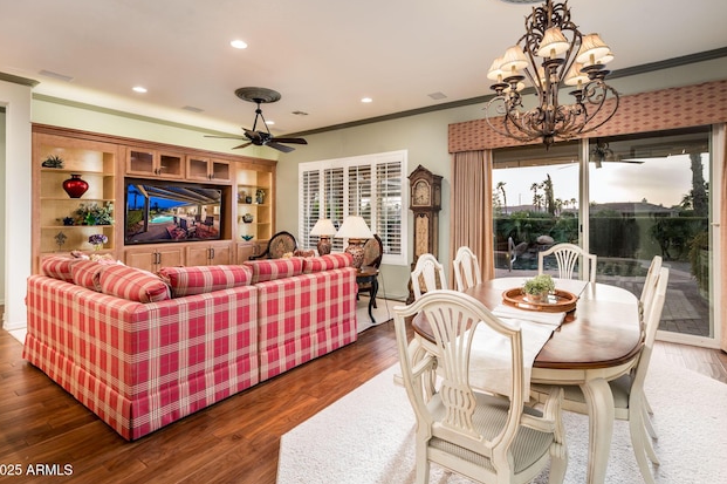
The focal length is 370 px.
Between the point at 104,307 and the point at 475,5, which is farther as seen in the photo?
the point at 475,5

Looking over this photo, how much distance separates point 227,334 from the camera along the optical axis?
2.67 m

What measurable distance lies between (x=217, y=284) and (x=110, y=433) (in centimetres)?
106

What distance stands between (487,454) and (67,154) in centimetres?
628

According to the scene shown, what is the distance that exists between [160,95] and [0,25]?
6.09 feet

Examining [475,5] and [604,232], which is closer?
[475,5]

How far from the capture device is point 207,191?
21.5ft

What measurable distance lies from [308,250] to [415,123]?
278 cm

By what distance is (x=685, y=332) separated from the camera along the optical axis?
387cm

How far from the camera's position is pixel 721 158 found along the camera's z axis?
3.60 meters

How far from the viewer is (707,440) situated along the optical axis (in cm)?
214

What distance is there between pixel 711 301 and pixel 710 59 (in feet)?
7.80

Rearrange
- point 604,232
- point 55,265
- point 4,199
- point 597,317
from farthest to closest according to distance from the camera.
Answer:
1. point 4,199
2. point 604,232
3. point 55,265
4. point 597,317

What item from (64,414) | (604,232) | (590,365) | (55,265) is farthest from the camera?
(604,232)

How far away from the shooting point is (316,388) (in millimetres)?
2866

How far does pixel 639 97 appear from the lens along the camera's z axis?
3.86m

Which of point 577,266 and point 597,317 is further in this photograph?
point 577,266

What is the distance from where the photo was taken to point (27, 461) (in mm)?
1989

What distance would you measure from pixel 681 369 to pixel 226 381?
145 inches

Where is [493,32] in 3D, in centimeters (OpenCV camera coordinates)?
(113, -182, 324)

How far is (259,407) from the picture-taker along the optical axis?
102 inches

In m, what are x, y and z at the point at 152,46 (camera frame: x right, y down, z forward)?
(-1.99, -1.85, 3.54)

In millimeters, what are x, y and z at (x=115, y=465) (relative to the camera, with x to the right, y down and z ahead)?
(-1296, 1168, 1952)
